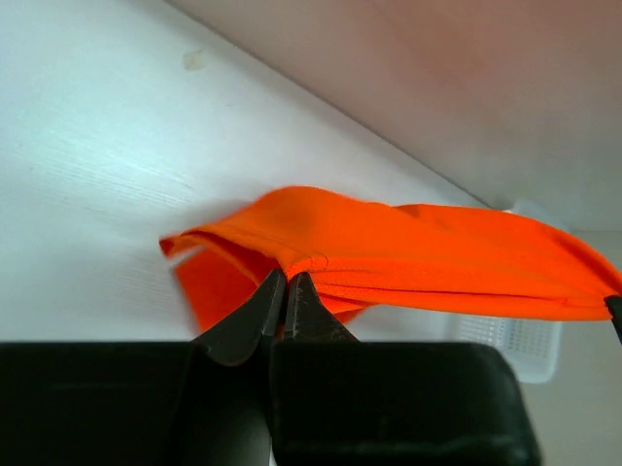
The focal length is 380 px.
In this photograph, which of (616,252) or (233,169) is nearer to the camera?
(233,169)

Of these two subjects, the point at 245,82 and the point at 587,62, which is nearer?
the point at 587,62

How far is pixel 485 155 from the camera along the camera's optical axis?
625 mm

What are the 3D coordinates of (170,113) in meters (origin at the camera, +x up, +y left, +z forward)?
(0.151, 0.163, 0.464)

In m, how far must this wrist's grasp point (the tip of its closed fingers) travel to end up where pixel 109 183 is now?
0.360

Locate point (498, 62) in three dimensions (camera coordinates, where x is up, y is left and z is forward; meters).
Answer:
(0.189, -0.211, 0.409)

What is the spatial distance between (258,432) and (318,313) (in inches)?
1.42

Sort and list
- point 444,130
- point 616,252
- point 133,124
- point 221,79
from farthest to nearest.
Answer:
1. point 616,252
2. point 444,130
3. point 221,79
4. point 133,124

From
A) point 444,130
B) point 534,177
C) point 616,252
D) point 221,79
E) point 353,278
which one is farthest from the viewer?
point 616,252

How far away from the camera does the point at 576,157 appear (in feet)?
1.816

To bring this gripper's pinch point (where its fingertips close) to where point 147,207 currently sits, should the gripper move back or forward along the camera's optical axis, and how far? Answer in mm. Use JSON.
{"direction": "forward", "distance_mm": 302}

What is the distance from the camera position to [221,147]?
0.501 m

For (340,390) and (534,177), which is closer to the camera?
(340,390)

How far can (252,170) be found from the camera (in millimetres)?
526

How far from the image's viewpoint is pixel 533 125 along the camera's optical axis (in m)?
0.505

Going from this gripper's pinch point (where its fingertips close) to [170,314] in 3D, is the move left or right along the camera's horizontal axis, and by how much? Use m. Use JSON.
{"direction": "left", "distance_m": 0.158}

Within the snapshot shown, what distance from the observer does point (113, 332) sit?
1.421 feet

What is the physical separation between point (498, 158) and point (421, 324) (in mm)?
329

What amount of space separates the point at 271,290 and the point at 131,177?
38.4 cm

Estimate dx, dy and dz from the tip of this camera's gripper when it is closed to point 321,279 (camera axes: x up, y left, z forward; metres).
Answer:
(-0.002, -0.013, 0.020)

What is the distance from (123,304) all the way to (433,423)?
0.467m

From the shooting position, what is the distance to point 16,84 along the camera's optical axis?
1.250ft

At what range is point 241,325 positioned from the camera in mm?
90

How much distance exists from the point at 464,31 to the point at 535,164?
0.321m

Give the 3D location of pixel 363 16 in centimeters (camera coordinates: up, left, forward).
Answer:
(23.2, -6.4, 39.9)

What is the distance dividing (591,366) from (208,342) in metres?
0.968

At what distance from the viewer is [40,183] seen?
15.45 inches
